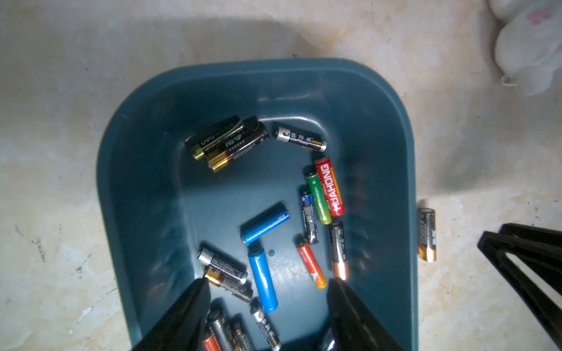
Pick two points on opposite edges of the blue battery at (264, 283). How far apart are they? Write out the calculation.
True span ≈ 5.4 cm
Opposite edges: (254, 247), (272, 312)
Span in pixels = √((272 − 254)² + (312 − 247)²) = 67 px
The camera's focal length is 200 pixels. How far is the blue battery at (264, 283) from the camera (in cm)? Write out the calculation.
Depth = focal length × true span / span in pixels = 200 × 5.4 / 67 = 16.1 cm
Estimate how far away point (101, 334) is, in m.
0.153
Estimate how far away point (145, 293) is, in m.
0.102
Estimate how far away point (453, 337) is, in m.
0.228
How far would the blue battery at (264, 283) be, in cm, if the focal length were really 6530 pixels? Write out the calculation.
Depth = focal length × true span / span in pixels = 6530 × 5.4 / 67 = 526.3 cm
